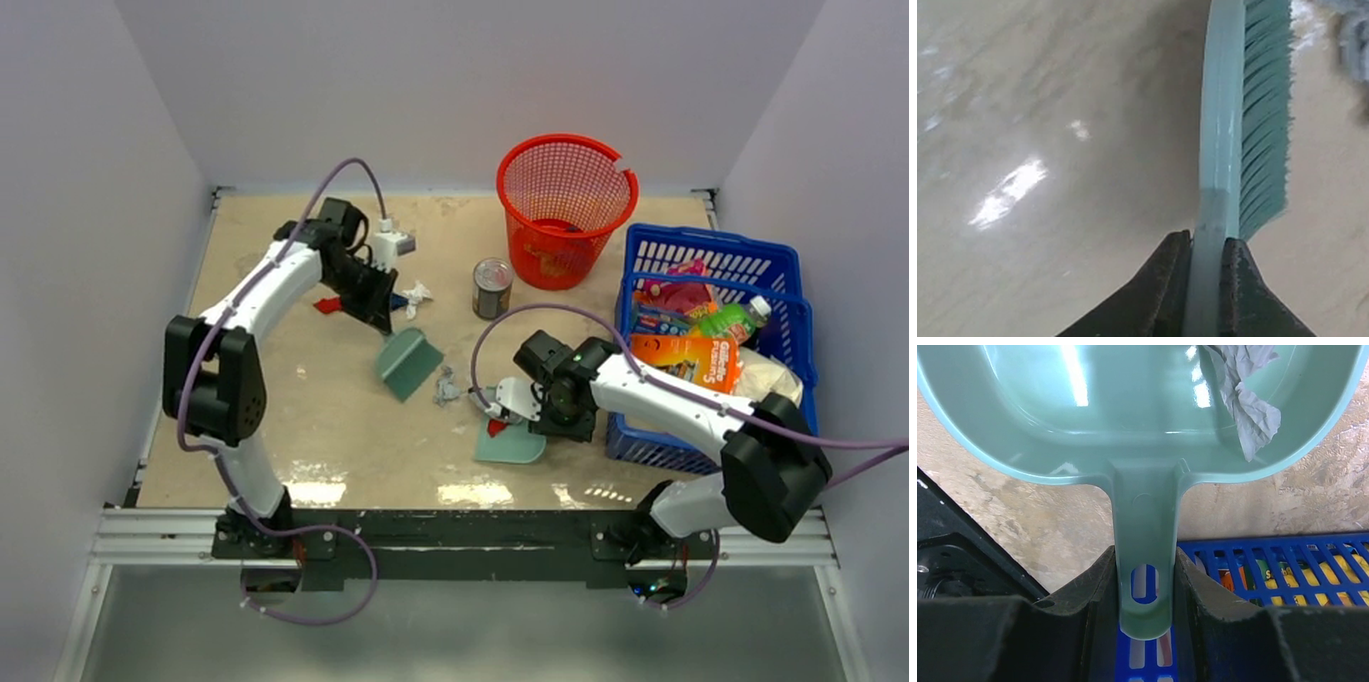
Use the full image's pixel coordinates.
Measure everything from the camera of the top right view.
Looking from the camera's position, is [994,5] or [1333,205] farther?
[1333,205]

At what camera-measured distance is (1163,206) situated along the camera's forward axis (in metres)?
0.263

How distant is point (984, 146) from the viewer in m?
0.234

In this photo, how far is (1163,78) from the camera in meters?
0.239

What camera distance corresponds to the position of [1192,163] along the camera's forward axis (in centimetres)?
25.8

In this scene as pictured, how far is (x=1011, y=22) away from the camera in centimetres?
21.8

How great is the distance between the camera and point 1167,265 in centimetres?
11.5

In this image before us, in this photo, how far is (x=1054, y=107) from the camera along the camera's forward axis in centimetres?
23.4

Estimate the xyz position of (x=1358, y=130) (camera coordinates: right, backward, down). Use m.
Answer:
(0.108, -0.271, -0.019)

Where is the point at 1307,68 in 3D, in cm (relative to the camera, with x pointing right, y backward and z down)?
(7.6, -25.1, -4.6)

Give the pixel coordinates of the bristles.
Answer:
[1265,92]

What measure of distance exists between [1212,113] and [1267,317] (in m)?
0.081

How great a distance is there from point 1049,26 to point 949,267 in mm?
110

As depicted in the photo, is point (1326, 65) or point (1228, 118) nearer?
point (1228, 118)

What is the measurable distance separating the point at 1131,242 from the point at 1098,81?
79mm

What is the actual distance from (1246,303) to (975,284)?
18.7 centimetres

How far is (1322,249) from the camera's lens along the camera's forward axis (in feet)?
0.972

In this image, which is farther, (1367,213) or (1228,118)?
(1367,213)
